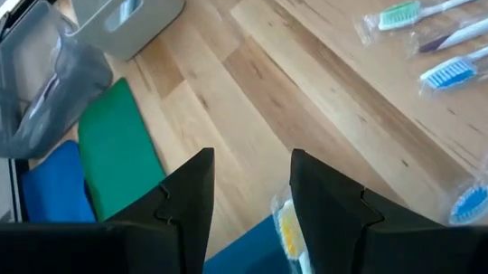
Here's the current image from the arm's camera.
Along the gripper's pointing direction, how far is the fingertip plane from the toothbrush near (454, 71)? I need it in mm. About 114 mm.
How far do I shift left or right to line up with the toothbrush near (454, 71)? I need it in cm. 15.2 cm right.
